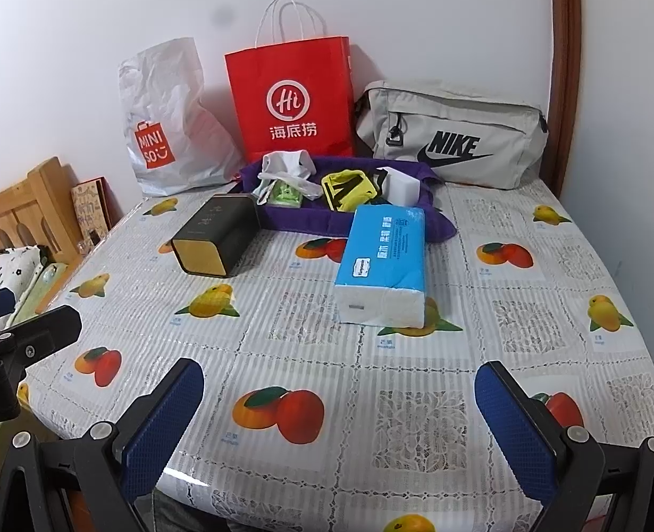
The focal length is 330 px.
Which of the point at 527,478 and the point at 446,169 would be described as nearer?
the point at 527,478

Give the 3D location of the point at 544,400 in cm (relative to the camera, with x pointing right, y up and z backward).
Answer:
(20.1, -12.5, -23.6)

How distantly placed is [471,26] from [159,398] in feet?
2.623

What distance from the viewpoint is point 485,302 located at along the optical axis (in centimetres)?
34.6

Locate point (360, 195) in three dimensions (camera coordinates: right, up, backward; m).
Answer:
(0.049, 0.104, -0.474)

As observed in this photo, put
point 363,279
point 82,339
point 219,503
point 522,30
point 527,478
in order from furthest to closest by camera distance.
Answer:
1. point 522,30
2. point 82,339
3. point 363,279
4. point 219,503
5. point 527,478

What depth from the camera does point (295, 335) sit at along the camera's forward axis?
1.106 feet

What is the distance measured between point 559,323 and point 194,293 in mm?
455

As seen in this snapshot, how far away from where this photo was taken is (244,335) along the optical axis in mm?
344

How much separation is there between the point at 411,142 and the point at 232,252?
0.371 metres

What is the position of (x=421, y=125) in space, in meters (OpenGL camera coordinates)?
(0.169, 0.254, -0.537)

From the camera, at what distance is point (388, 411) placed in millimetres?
262

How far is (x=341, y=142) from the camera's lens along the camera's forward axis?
0.624 metres

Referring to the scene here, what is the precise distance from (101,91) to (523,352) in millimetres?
1102

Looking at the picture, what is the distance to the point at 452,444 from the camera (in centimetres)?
22.5

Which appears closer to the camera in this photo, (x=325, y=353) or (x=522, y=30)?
(x=325, y=353)

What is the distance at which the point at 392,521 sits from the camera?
18.7 cm

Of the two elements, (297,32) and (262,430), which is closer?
(262,430)

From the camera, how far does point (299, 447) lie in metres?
0.243

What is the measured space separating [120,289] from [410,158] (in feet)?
1.810

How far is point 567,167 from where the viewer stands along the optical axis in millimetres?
620

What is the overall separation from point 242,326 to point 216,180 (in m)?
0.412

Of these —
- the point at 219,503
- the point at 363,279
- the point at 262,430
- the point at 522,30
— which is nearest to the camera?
the point at 219,503
